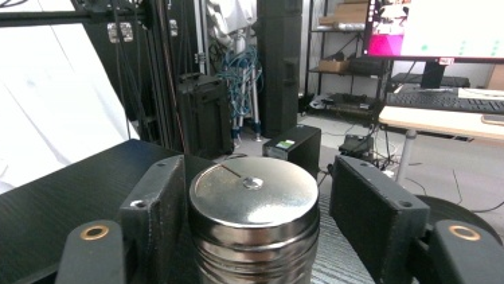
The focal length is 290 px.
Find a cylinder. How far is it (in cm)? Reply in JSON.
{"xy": [254, 214], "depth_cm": 7.1}
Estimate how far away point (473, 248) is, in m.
0.058
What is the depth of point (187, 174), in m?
0.268
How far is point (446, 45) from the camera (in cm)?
117.1
